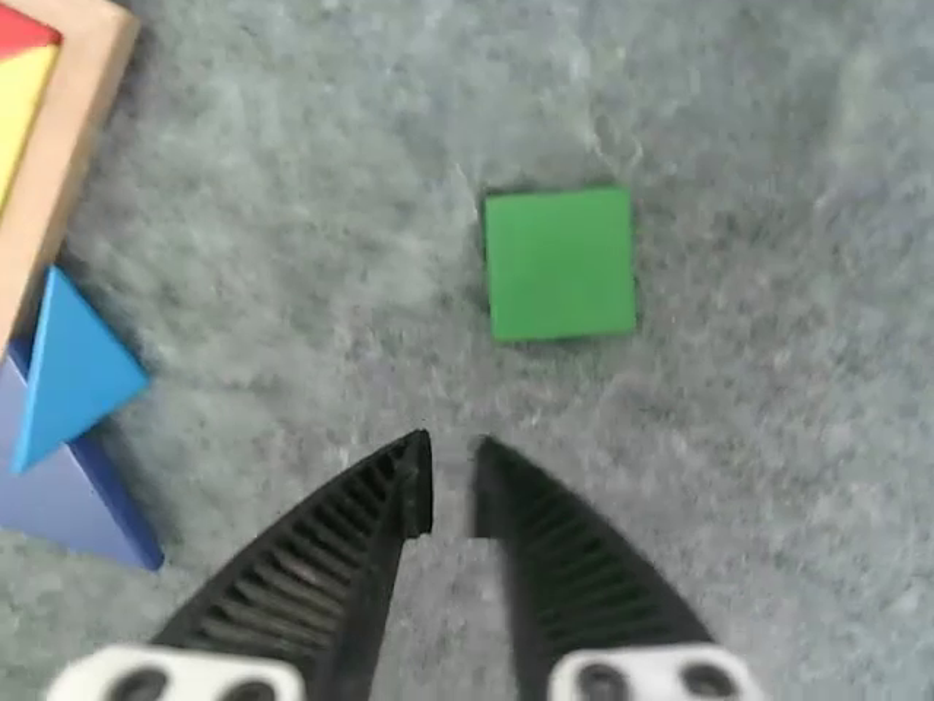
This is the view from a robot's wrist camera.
The true width of the green square is 3.7 cm.
From the viewpoint of this photo, the green square is 16.3 cm away.
